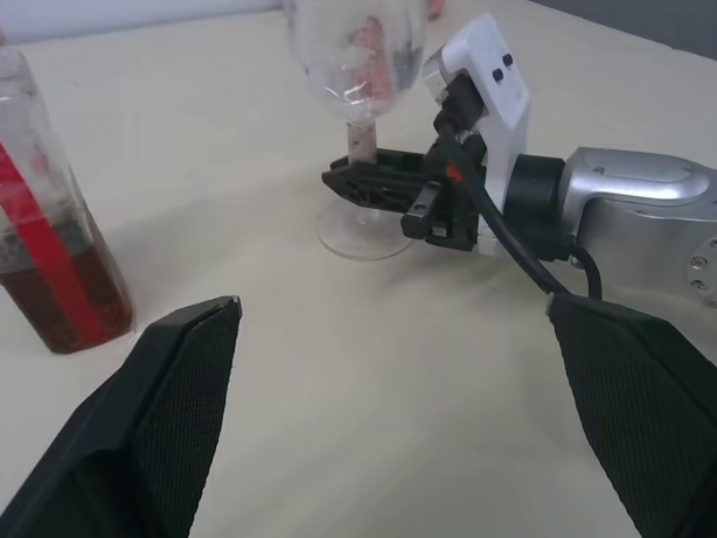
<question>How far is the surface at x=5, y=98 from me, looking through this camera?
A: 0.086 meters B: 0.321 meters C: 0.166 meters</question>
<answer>C</answer>
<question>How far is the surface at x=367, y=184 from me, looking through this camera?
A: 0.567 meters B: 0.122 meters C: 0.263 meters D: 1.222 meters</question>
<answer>C</answer>
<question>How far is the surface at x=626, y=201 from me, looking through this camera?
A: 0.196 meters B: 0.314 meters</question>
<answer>A</answer>
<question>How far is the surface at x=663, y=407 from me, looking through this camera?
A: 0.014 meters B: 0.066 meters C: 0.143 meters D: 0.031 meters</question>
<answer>B</answer>
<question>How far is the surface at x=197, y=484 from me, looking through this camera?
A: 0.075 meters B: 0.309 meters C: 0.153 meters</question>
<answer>A</answer>
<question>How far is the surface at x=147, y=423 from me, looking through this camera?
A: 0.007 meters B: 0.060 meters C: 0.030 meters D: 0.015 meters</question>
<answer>B</answer>
